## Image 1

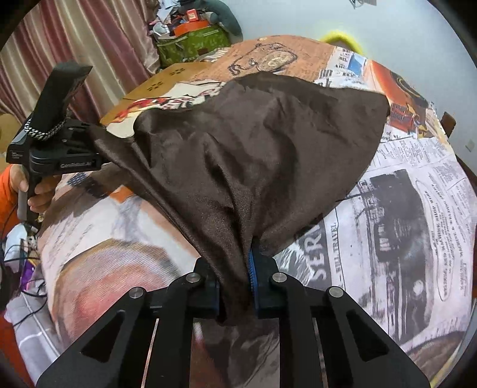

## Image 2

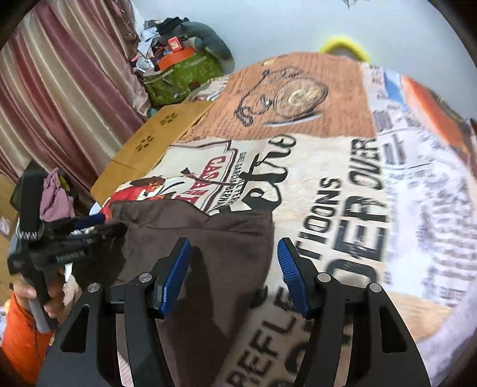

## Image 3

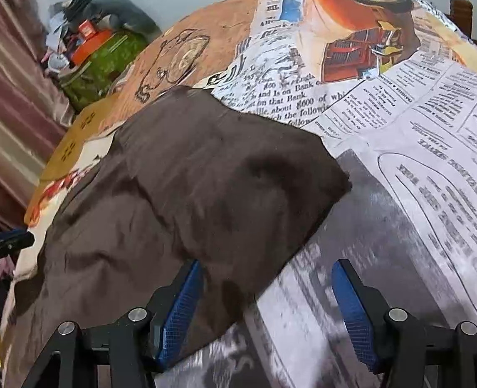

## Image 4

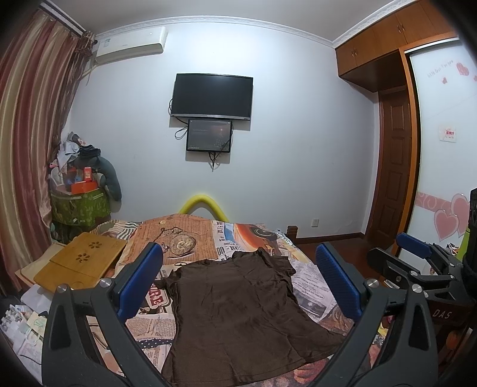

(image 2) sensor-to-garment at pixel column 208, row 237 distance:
13.9 centimetres.
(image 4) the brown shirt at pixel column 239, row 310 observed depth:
39.7 centimetres.
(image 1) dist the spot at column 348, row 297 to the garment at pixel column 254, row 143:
13.7 centimetres.
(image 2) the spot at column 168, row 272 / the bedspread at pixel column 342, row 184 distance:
16.3 centimetres.
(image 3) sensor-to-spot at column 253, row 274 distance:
14.7 centimetres.
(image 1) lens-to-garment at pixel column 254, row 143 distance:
15.7 centimetres.
